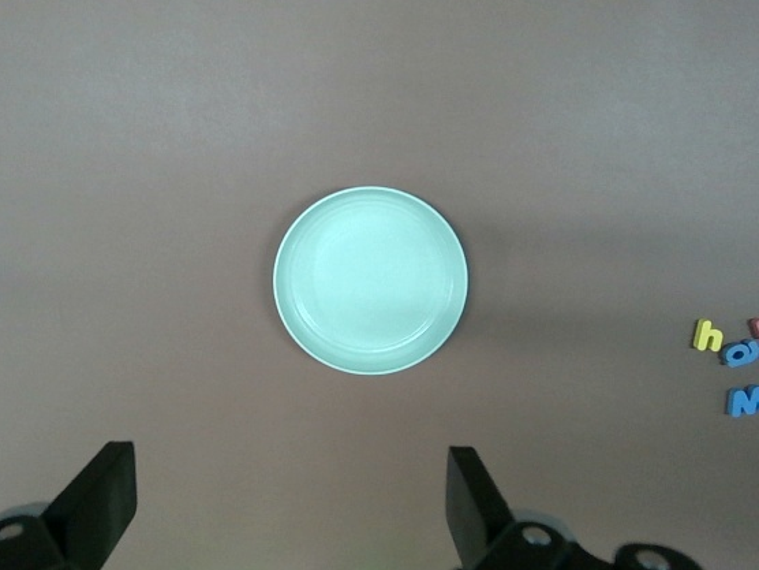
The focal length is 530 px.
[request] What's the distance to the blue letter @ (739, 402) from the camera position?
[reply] In camera coordinates, the blue letter @ (739, 402) has a depth of 22.5 in.
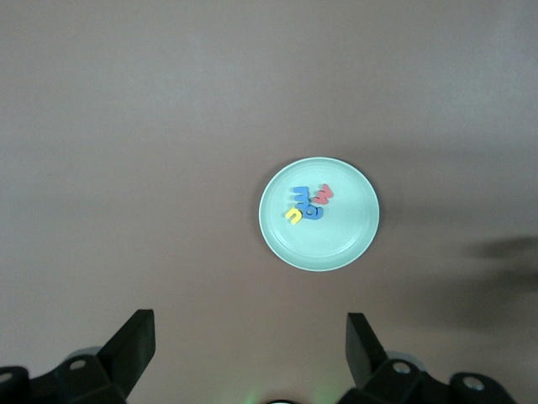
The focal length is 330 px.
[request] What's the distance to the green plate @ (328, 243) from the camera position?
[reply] In camera coordinates, the green plate @ (328, 243) has a depth of 22.6 in.
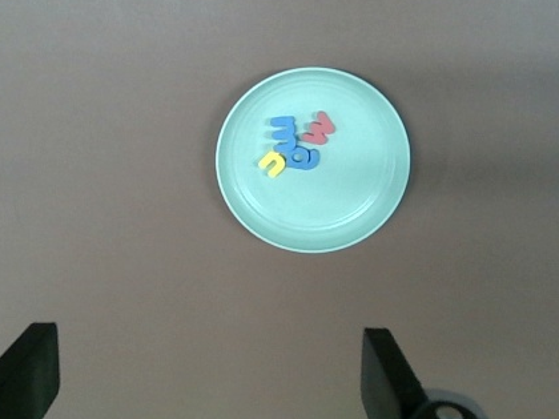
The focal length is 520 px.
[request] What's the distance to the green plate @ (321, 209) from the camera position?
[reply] In camera coordinates, the green plate @ (321, 209) has a depth of 22.2 in.
